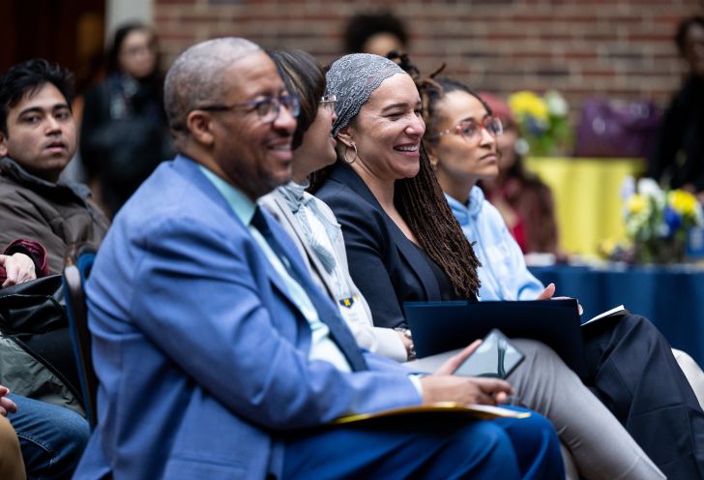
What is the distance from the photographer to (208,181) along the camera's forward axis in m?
5.62

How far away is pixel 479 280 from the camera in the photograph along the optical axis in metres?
8.43

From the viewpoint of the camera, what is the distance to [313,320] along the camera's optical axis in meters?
5.83

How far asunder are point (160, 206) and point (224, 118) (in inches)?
12.1

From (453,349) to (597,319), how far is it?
122 cm

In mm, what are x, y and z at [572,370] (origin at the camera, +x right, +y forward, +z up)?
(577, 6738, -341)

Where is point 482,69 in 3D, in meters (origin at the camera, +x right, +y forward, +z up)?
(0.87, 17.12, 1.14)

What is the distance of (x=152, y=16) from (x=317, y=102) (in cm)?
1035

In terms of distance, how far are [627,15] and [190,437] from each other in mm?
12157

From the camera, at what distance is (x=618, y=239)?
1556cm

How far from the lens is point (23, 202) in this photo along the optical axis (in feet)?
27.0

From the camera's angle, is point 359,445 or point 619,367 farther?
point 619,367

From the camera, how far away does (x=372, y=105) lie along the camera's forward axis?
26.9ft

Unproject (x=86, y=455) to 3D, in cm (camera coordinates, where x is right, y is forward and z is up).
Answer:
(-59, 570, -48)

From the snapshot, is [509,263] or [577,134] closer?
[509,263]

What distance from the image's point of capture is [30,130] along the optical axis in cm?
856

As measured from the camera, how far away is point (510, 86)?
56.0 feet

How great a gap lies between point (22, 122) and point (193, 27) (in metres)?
8.58

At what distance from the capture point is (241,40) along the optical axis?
5727 mm

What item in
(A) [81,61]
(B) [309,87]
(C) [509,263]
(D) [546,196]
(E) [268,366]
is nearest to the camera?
(E) [268,366]

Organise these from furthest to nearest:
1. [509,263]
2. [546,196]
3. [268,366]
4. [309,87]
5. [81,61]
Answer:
[81,61] → [546,196] → [509,263] → [309,87] → [268,366]

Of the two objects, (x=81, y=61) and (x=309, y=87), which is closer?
(x=309, y=87)

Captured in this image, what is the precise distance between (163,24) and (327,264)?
10551 millimetres
